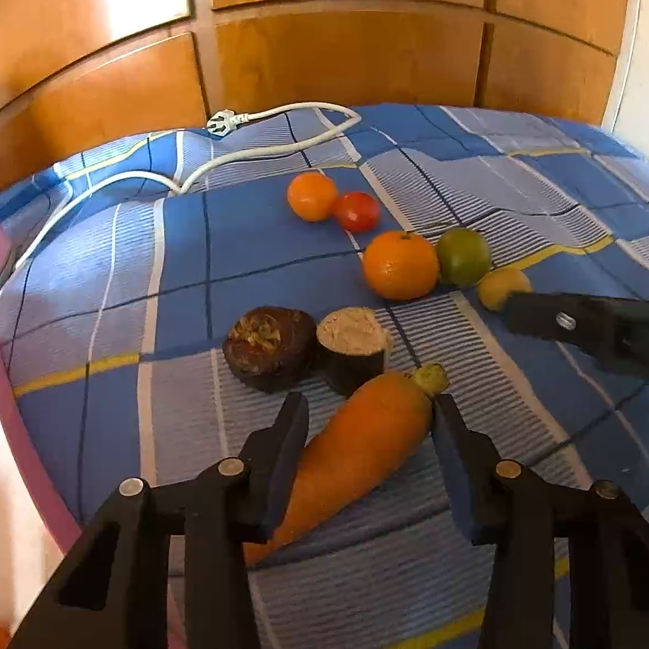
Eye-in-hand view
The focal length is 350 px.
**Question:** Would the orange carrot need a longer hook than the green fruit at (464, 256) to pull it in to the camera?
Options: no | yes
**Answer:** no

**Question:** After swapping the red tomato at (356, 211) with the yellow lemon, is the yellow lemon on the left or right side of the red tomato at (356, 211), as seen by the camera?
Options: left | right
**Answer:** left

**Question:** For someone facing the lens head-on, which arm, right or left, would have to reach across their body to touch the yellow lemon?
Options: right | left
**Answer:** right

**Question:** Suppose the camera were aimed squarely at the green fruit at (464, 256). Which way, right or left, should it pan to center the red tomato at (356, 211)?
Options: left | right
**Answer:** left

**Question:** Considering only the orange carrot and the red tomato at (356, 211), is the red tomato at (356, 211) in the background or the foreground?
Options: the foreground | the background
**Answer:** the background

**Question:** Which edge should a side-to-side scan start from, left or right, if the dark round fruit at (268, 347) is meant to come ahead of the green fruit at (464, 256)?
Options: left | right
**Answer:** left

